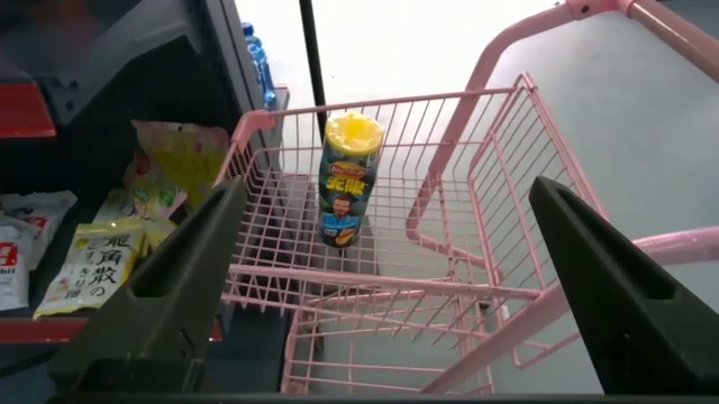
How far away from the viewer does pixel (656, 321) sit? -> Roughly 2.8 in.
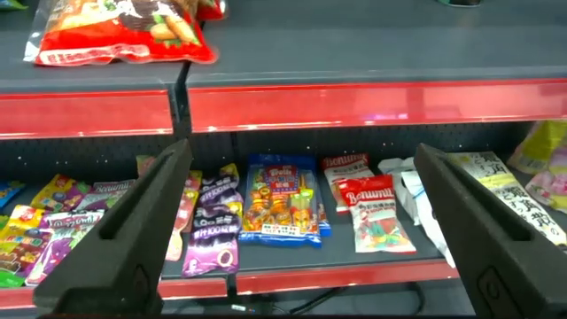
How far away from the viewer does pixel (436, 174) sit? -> Roughly 4.4 in.
